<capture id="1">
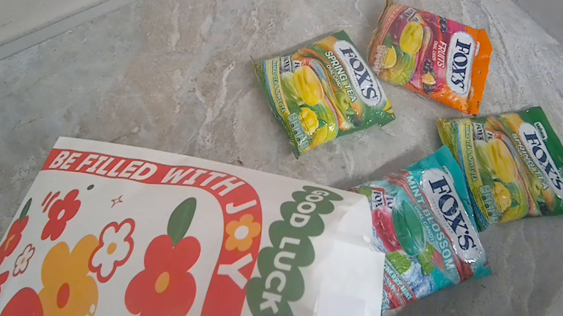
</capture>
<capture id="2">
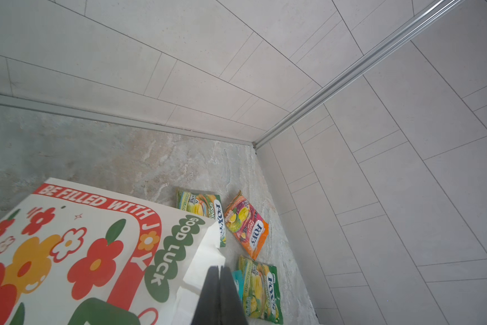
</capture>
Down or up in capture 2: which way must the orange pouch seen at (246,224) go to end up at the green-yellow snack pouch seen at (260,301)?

Down.

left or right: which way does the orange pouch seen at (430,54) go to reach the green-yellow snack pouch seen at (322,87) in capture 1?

Left.

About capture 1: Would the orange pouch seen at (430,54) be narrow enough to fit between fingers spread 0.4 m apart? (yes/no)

Yes.

